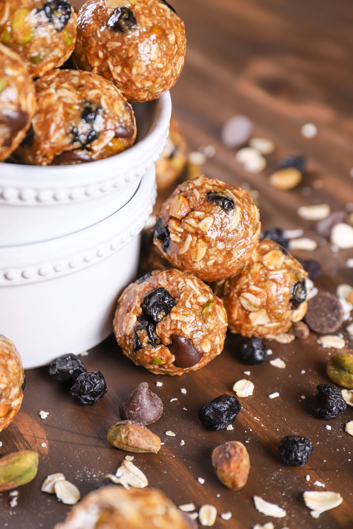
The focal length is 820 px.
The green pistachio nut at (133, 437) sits 23.7 centimeters from the camera.
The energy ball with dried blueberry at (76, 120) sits 22.3 centimeters from the camera.
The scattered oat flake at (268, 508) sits 22.9 centimeters from the camera.
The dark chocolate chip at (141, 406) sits 24.7 centimeters from the camera.
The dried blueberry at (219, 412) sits 24.8 centimeters from the camera.
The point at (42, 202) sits 22.1 centimeters from the camera.
